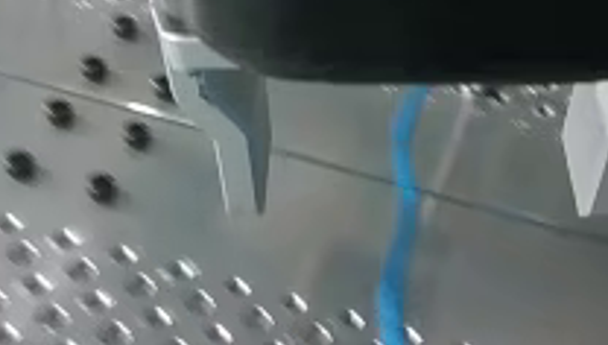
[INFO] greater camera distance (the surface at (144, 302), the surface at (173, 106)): surface at (173, 106)
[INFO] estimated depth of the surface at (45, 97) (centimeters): 35
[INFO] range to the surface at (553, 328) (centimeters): 31
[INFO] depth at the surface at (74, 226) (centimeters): 31
